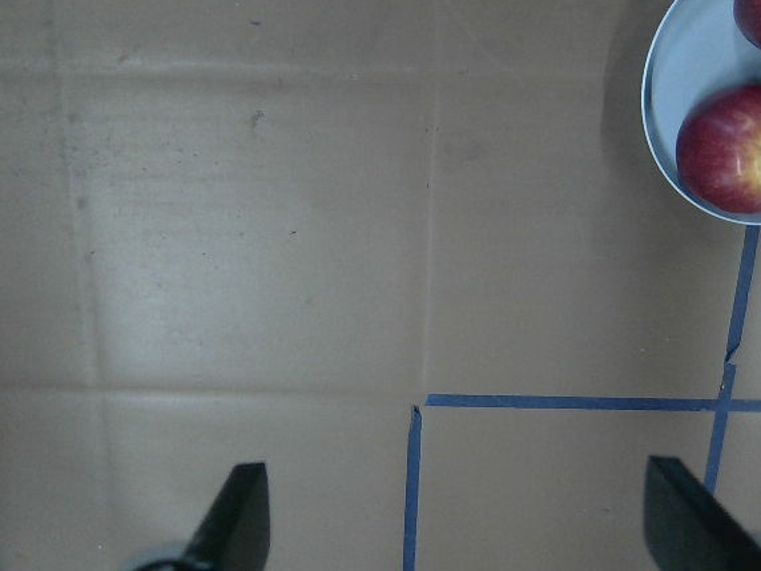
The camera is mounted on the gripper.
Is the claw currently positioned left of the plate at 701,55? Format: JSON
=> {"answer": true}
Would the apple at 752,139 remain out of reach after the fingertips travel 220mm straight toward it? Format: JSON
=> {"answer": true}
